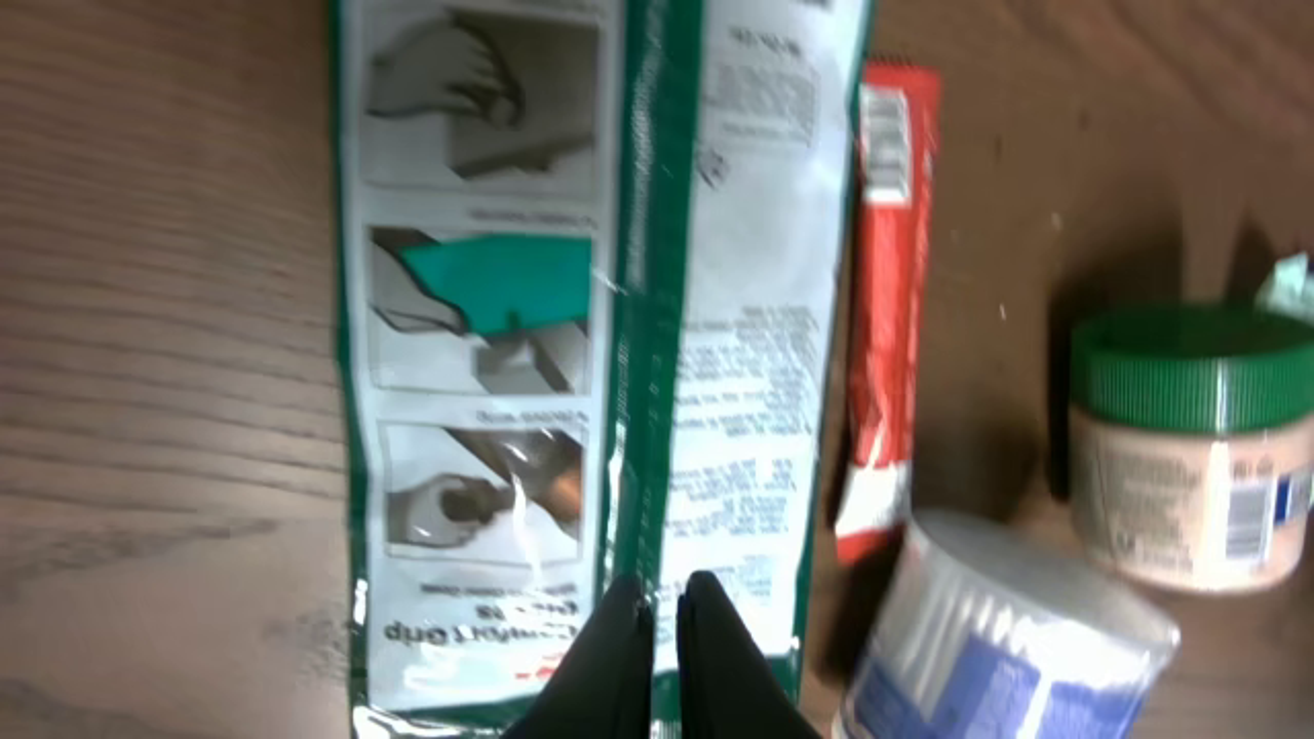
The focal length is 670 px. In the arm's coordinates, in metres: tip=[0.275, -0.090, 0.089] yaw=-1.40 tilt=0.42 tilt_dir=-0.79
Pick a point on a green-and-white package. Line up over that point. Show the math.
Green-and-white package: at (596, 144)
Spot straight below the gripper: (547, 436)
Gap right in the image: about 0.013 m
Gap up in the image: about 0.071 m
Image right, in the arm's axes = (cos(yaw), sin(yaw)) = (cos(-1.40), sin(-1.40)) = (0.170, -0.985)
Image up, in the arm's axes = (-sin(yaw), cos(yaw)) = (0.985, 0.170)
Move = gap right * image right + gap up * image up = 0.013 * (0.170, -0.985) + 0.071 * (0.985, 0.170) = (0.072, -0.001) m
Target = tip + move = (0.275, -0.090) + (0.072, -0.001) = (0.347, -0.091) m
Length of the move = sqrt(0.072^2 + (-0.001)^2) = 0.072 m
Lined up already (within 0.02 m)? 0.072 >= 0.02, so no
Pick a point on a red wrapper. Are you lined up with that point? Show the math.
Red wrapper: at (900, 89)
Spot straight below the gripper: (547, 436)
Gap right in the image: about 0.108 m
Gap up in the image: about 0.093 m
Image right, in the arm's axes = (cos(yaw), sin(yaw)) = (cos(-1.40), sin(-1.40)) = (0.170, -0.985)
Image up, in the arm's axes = (-sin(yaw), cos(yaw)) = (0.985, 0.170)
Move = gap right * image right + gap up * image up = 0.108 * (0.170, -0.985) + 0.093 * (0.985, 0.170) = (0.110, -0.091) m
Target = tip + move = (0.275, -0.090) + (0.110, -0.091) = (0.385, -0.181) m
Length of the move = sqrt(0.110^2 + (-0.091)^2) = 0.143 m
Lined up (within 0.02 m)? 0.143 >= 0.02, so no
